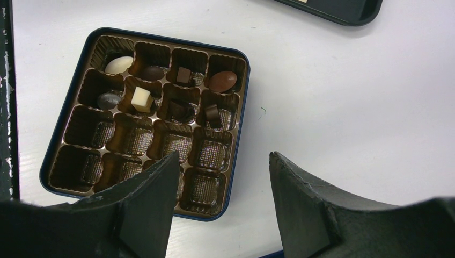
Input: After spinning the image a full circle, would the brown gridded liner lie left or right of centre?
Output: left
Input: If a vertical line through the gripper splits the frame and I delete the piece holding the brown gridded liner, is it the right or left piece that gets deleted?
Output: left
